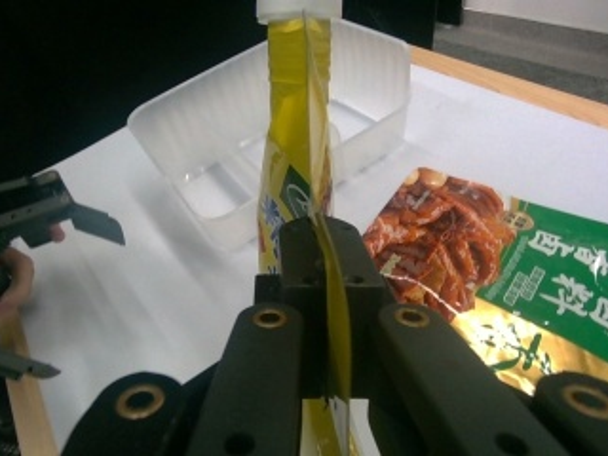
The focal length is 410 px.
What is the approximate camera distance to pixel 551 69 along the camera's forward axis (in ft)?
5.056

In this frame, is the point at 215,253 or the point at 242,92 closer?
the point at 215,253

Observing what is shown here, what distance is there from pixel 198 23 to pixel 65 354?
1.265 metres

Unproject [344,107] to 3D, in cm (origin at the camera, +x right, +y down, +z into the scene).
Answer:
(4.5, -13.6, 46.9)

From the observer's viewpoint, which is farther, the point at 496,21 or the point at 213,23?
the point at 496,21

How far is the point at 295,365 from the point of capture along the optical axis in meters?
0.060

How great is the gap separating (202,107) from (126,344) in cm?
23.3

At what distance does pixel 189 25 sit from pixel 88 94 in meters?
0.385

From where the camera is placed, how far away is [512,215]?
323 millimetres

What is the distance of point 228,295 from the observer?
0.332 meters

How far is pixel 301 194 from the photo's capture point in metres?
0.118

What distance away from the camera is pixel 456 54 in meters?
1.732

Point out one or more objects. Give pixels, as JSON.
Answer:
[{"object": "pouch", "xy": [299, 143]}]

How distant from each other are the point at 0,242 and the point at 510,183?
389 mm

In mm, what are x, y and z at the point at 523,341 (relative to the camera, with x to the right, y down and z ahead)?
(133, 69, 259)

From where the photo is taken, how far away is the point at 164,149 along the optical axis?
1.311 feet

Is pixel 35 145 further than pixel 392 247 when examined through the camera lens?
Yes

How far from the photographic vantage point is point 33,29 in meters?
1.024
